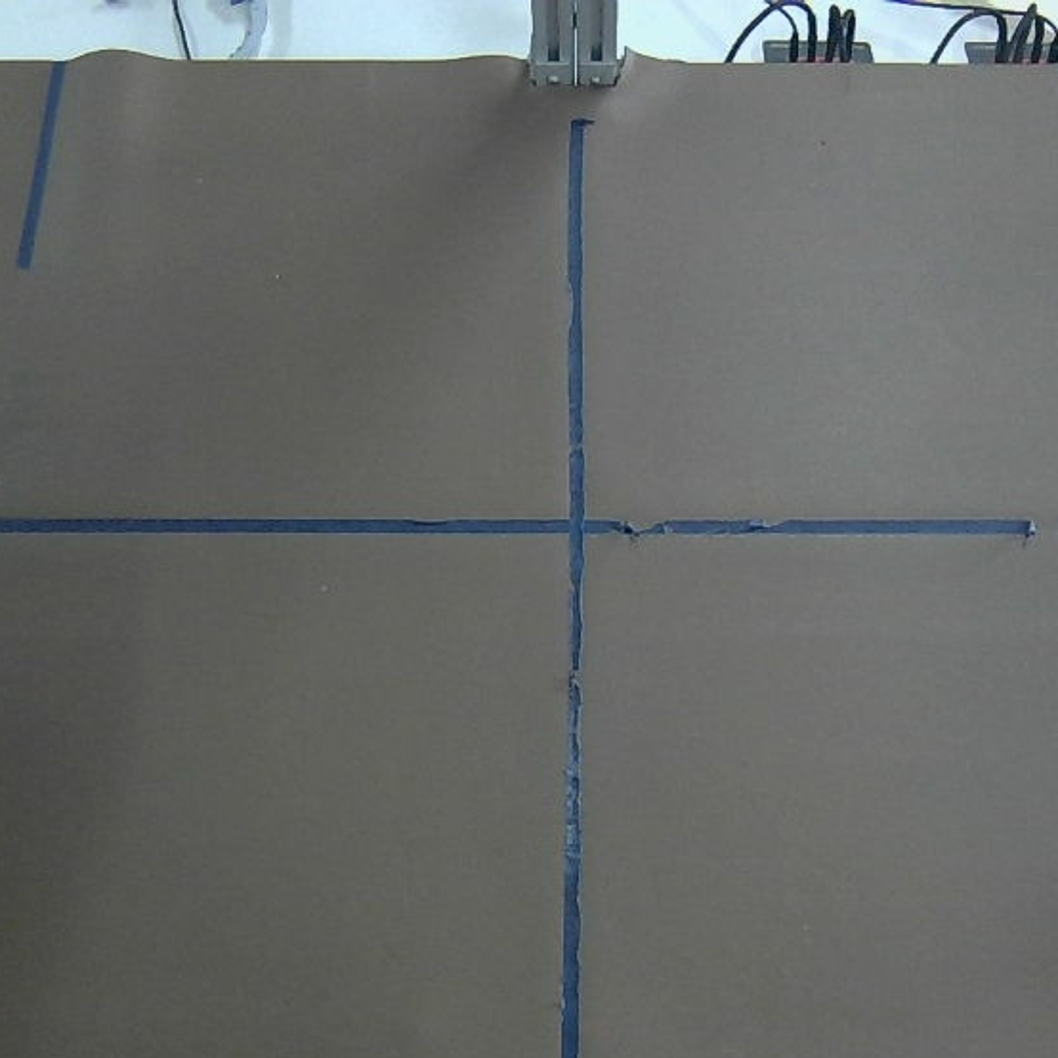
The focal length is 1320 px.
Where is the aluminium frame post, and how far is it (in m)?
(573, 42), 0.992 m
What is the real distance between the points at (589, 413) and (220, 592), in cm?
28.1
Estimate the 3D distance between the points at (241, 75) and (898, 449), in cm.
59.0
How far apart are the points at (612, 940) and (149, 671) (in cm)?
34.6
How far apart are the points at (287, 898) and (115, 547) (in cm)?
27.2
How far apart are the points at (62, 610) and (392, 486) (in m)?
0.231
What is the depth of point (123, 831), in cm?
81.8
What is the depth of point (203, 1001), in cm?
78.8
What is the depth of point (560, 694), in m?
0.855
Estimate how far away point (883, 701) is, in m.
0.854
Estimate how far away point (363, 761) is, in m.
0.839
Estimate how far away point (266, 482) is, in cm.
90.5
